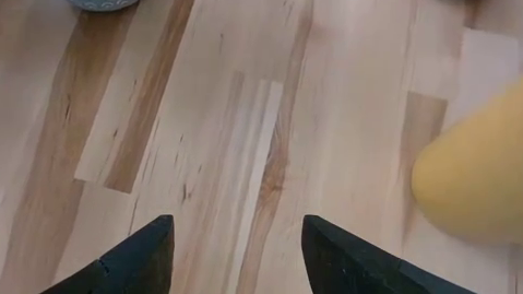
In which lateral direction, left or right, does the yellow ceramic mug sit relative to the gripper? -> right
At what distance from the camera does the yellow ceramic mug appear in inches? No need to be exact. Say it as you would aloud. -> seven inches
